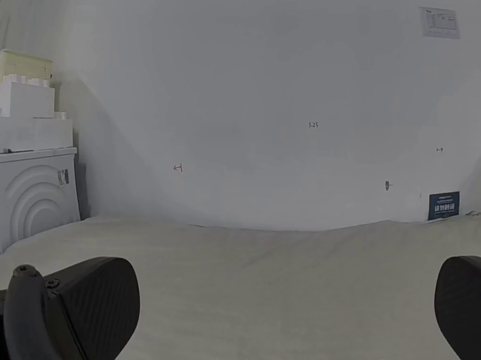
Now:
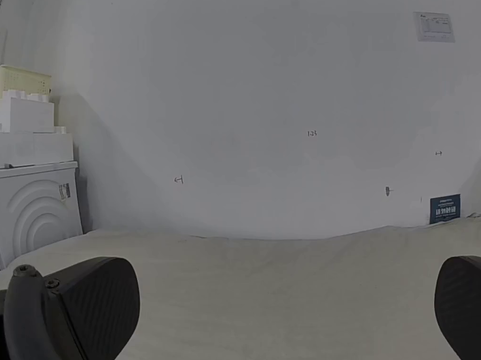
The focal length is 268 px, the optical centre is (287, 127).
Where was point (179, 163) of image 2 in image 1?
[179, 151]
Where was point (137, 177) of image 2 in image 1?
[136, 164]
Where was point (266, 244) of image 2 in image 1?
[263, 235]
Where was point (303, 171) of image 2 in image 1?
[303, 163]
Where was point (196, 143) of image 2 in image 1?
[196, 131]
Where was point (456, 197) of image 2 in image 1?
[455, 195]
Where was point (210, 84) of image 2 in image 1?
[212, 72]
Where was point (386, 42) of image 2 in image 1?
[391, 36]
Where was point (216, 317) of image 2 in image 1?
[212, 306]
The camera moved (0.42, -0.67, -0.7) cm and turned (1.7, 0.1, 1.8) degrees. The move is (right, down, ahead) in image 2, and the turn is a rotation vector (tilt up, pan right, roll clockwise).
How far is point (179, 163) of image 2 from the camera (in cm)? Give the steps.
In image 1: (179, 151)
Lens distortion: too large to triangulate
Depth by eye ≈ 121.9 cm
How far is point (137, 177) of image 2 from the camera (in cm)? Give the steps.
In image 1: (136, 164)
Lens distortion: too large to triangulate
Depth by eye ≈ 122.9 cm
